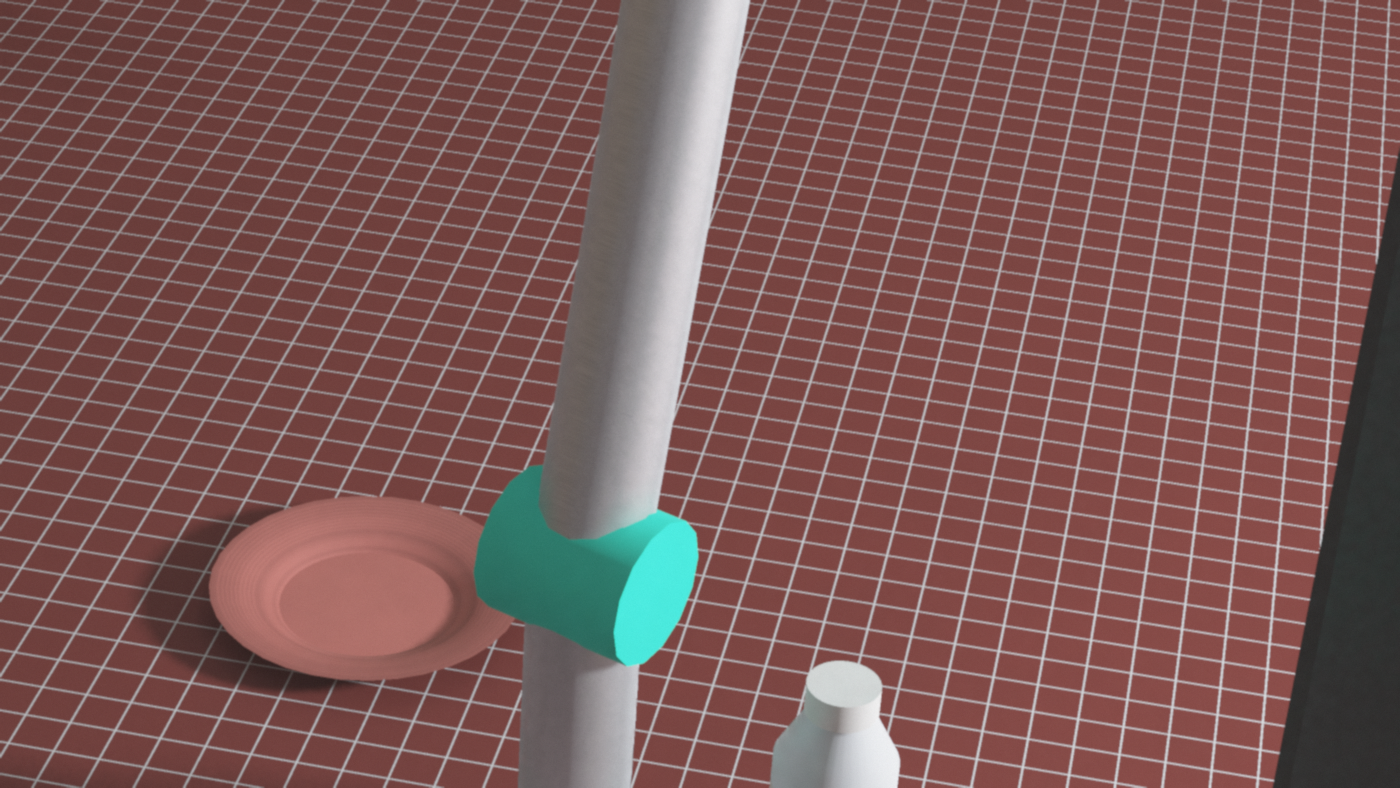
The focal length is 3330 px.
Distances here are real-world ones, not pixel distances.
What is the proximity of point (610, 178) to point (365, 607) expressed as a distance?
15.47 inches

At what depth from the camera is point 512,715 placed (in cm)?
148.3

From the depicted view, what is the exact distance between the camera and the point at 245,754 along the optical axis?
144.8 cm

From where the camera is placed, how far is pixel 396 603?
1541mm

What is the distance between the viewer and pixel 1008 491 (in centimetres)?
165.9

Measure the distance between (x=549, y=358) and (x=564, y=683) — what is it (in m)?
0.468

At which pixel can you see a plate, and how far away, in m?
[356,589], 1.548 m

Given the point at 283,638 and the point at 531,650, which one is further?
the point at 283,638

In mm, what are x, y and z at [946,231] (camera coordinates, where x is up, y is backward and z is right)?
(92, -1877, 139)

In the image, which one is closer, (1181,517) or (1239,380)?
(1181,517)

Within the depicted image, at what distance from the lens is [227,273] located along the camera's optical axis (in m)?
1.789

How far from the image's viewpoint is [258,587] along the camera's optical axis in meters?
1.536

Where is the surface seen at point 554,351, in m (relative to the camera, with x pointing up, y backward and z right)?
(0.022, -1.743, -0.076)

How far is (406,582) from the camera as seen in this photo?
1556 millimetres

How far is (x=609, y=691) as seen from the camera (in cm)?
129.3

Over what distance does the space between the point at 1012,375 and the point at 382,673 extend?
431mm

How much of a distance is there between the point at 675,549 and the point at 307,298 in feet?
1.805

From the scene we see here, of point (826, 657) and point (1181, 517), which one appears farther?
point (1181, 517)
